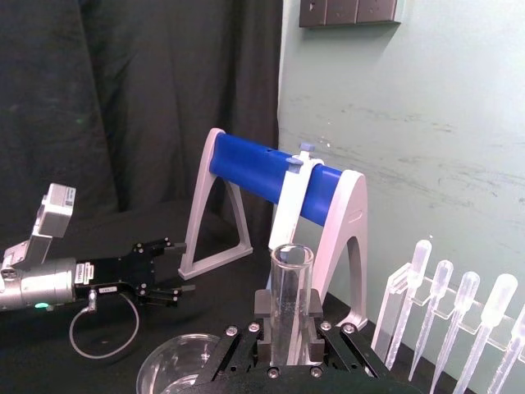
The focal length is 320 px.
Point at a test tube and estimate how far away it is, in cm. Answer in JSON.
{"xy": [287, 285], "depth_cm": 13.3}
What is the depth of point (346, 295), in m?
0.982
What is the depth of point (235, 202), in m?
0.644
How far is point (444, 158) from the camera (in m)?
0.668
